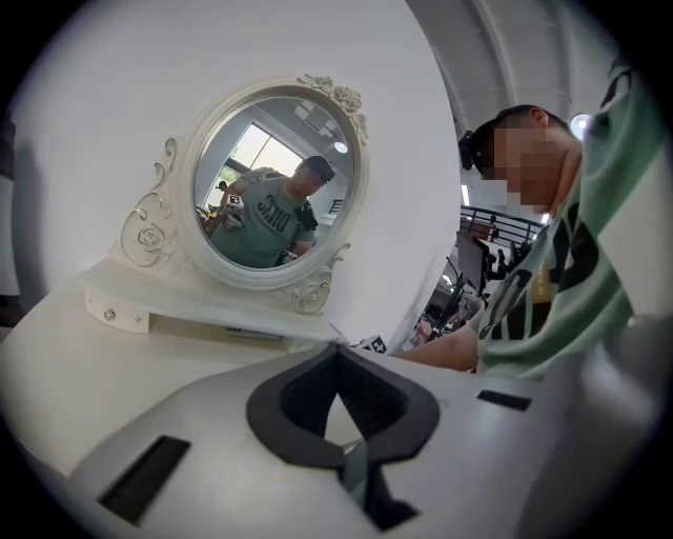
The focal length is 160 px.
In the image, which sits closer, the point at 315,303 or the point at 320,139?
the point at 320,139

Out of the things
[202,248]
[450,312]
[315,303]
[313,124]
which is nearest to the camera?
[202,248]

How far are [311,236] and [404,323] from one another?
1.12 meters

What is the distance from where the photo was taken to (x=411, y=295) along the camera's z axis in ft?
3.68

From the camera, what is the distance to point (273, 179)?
0.40 m

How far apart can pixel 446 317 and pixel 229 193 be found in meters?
1.42

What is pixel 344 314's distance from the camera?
28.10 inches

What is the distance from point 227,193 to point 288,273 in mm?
287

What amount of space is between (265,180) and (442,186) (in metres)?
1.10

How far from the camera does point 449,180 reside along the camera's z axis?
3.126 ft

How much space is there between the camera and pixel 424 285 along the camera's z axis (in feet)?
4.02

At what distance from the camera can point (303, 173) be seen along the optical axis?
44.1 centimetres

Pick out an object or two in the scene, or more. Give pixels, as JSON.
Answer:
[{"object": "tabletop", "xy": [74, 370]}]

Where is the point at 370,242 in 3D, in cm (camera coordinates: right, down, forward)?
(14.3, -11.2, 65.6)

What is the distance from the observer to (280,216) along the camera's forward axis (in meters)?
0.45

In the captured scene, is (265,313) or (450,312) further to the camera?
(450,312)

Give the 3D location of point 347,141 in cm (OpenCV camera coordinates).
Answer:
(3.8, -44.6, 46.6)

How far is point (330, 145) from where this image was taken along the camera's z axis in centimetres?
45.1
